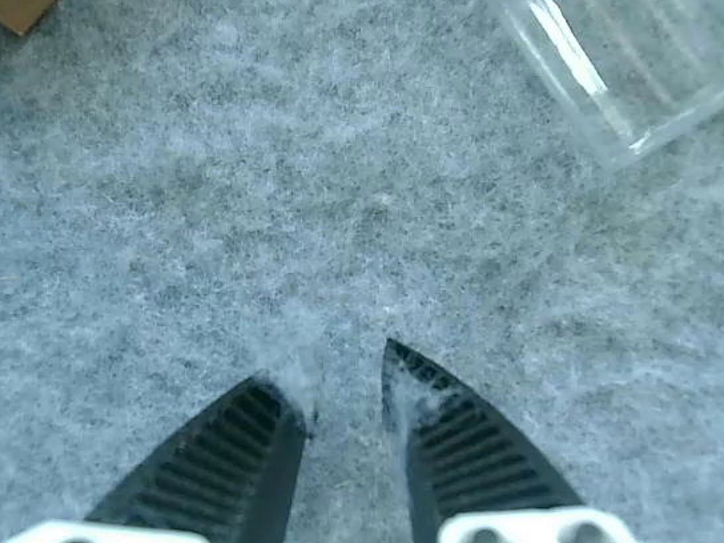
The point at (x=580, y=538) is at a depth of 8 cm.
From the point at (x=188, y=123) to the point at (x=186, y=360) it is 6 cm.
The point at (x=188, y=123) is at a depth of 14 cm.
